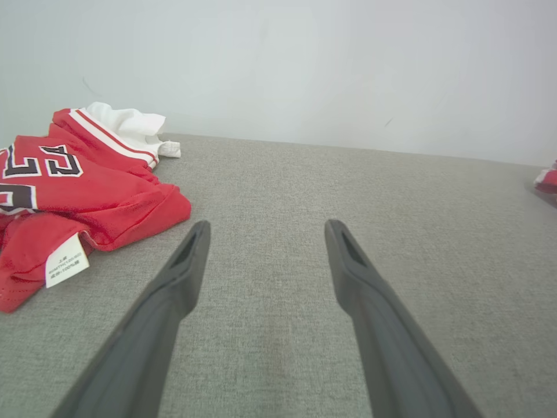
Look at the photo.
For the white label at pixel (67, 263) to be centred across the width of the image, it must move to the right.
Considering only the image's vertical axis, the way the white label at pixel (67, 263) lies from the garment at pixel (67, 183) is down.
